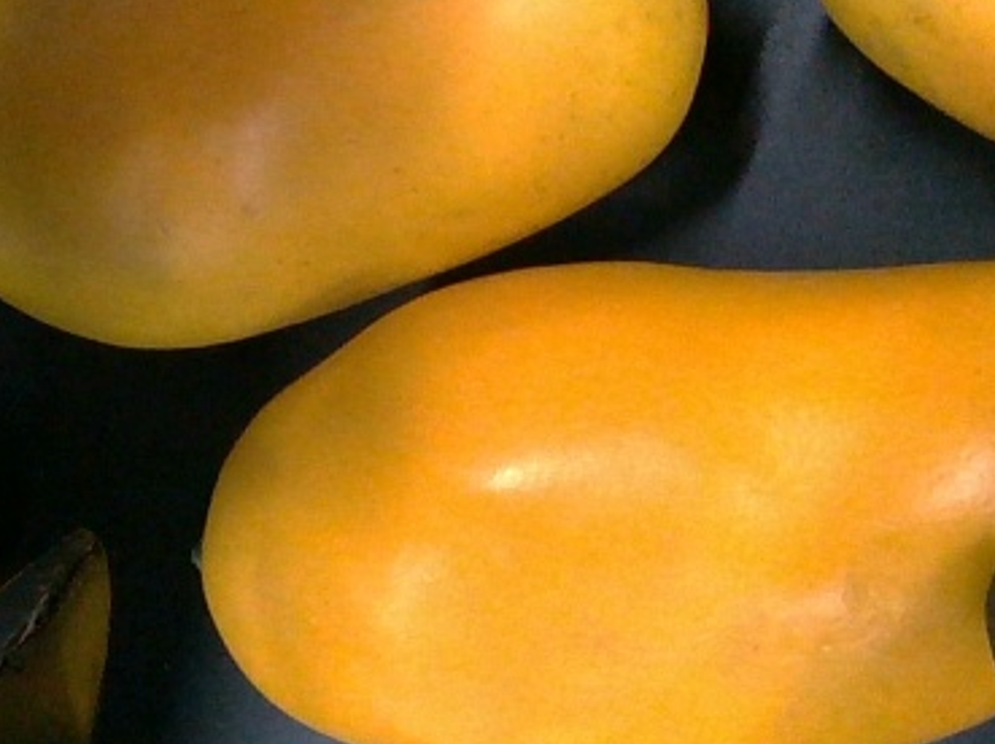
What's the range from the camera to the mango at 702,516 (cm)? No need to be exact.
About 11 centimeters.

